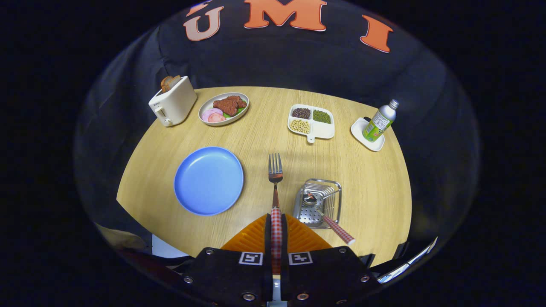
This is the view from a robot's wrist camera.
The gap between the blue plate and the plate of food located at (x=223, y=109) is 10 centimeters.
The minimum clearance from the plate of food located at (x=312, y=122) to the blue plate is 18 centimeters.
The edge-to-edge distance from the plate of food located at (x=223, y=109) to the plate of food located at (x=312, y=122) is 15 centimeters.
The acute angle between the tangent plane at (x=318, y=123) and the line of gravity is 87°.
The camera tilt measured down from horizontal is 61°.
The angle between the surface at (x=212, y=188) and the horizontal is 0°.
